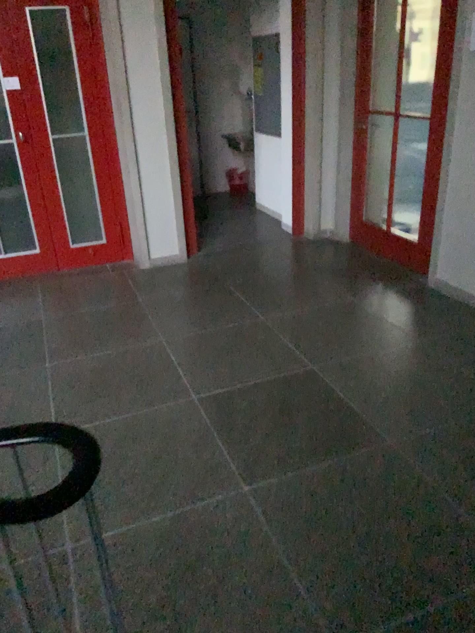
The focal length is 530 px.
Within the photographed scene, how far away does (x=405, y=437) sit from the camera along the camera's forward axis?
7.52ft

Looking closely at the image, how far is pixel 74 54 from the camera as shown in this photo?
3.94 meters

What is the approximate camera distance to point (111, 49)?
3.87 m

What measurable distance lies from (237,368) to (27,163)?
247 centimetres

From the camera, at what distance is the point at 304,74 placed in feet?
14.9

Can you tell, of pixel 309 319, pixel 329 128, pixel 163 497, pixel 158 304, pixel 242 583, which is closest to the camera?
pixel 242 583

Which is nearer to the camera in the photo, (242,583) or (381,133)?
(242,583)

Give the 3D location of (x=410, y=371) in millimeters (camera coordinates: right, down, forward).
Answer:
(913, 321, 2775)

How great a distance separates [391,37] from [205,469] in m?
3.43

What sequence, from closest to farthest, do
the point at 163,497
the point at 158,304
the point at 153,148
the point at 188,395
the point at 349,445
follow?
the point at 163,497, the point at 349,445, the point at 188,395, the point at 158,304, the point at 153,148

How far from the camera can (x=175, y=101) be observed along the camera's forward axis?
4.18m

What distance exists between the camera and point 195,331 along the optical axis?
10.9 ft

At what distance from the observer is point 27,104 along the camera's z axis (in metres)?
3.92

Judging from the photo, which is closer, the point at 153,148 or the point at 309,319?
the point at 309,319

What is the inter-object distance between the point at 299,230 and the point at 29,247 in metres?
2.38

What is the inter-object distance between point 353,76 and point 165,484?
3.61 m

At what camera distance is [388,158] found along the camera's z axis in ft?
13.6

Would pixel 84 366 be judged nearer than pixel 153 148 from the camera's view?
Yes

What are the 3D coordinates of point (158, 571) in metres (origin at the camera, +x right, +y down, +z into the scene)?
(-0.26, 0.87, 1.75)

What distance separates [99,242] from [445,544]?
3595mm

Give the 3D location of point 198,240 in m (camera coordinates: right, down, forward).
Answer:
(-0.36, -0.65, 4.93)

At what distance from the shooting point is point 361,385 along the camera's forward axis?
105 inches

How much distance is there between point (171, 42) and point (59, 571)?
3684mm
